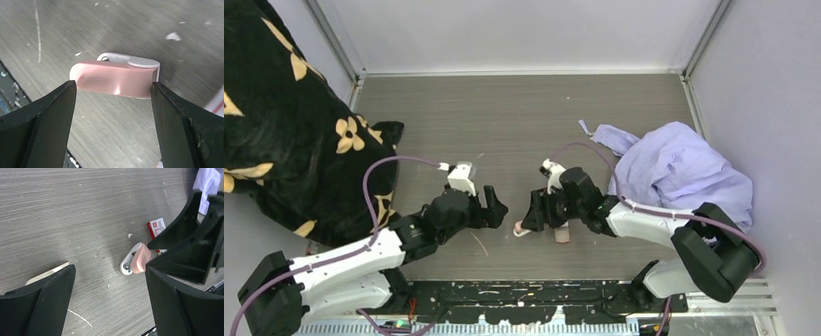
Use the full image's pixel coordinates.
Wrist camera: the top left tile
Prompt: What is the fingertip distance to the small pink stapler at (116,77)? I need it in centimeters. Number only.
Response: 0.7

